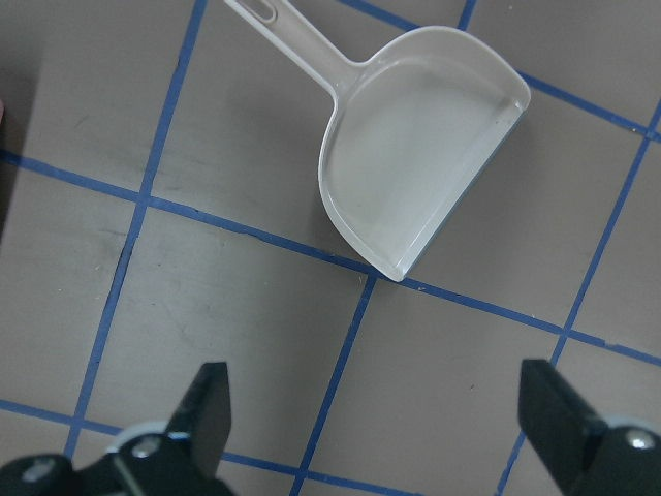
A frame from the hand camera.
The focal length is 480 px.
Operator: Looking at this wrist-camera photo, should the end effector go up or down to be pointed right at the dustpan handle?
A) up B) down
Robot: A
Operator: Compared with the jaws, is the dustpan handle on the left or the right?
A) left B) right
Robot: A
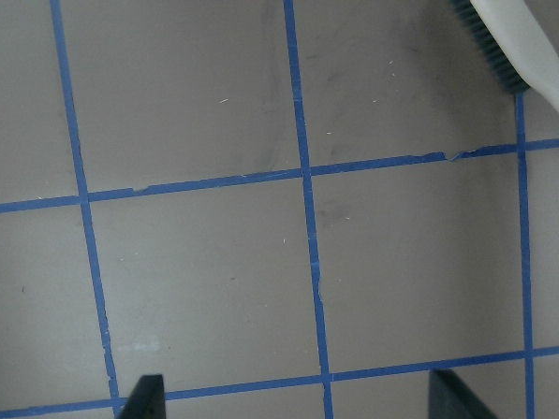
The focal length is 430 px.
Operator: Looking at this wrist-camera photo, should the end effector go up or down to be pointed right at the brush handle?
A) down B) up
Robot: B
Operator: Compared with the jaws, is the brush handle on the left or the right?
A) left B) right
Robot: B
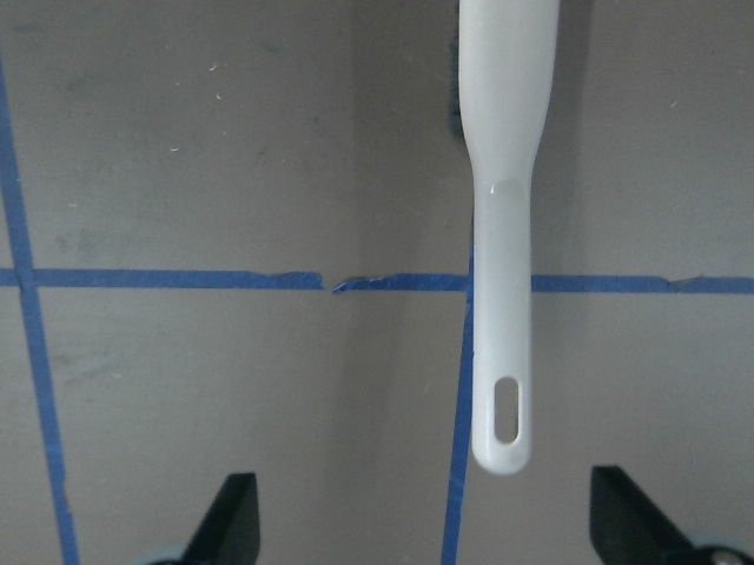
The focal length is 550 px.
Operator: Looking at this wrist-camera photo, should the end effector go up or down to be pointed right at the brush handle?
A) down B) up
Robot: B
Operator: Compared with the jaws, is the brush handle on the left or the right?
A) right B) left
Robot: A
